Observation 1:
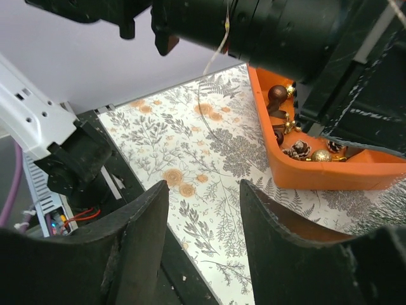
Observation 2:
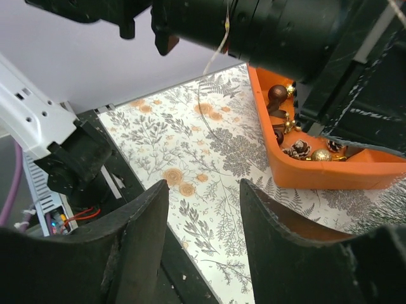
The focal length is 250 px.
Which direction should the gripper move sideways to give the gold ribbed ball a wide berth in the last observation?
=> Left.
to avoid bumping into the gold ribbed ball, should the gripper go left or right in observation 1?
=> Left.
